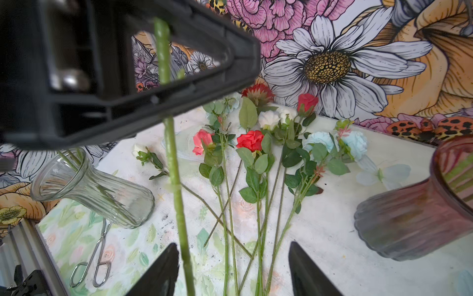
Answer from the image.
How should I move, left or right, to get my gripper in line with the maroon vase at (409,217)?
Answer:
right
Still short of the maroon vase at (409,217) after the jaws advance 20 cm straight ahead? (Y/N)
Answer:
N
